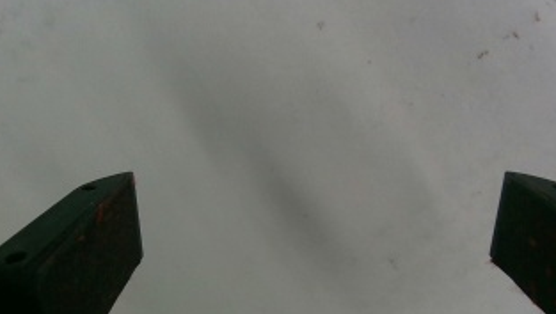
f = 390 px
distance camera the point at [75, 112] The point at [75, 112] lies at roughly 6.7 inches from the camera.
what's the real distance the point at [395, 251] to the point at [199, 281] The distance of the point at [395, 251] from the point at [199, 281] is about 3.5 inches.
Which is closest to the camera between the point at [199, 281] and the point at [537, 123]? Of the point at [199, 281] and the point at [537, 123], the camera is closer to the point at [537, 123].
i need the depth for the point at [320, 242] The point at [320, 242] sits 6.7 inches from the camera.
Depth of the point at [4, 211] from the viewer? From the viewpoint of this photo, the point at [4, 211] is 7.1 inches away.
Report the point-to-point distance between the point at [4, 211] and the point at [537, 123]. The distance separating the point at [4, 211] and the point at [537, 123] is roughly 9.4 inches.
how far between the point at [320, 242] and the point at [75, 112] The distance from the point at [320, 242] to the point at [75, 112] is 4.8 inches.
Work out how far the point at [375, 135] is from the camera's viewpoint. The camera is separated from the point at [375, 135] by 6.3 inches.
